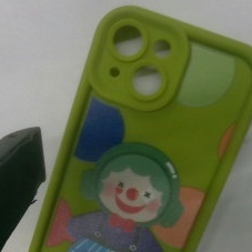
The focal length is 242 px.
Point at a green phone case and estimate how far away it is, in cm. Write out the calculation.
Position in the image: (208, 123)
Endpoints: (68, 124), (228, 173)
Size in pixels = √((228 − 68)² + (173 − 124)²) = 167 px
Real size ≈ 7.6 cm
Depth = focal length × real size / size in pixels = 242 × 7.6 / 167 = 11.0 cm
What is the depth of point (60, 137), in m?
0.126
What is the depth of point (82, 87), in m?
0.109
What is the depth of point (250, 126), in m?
0.116
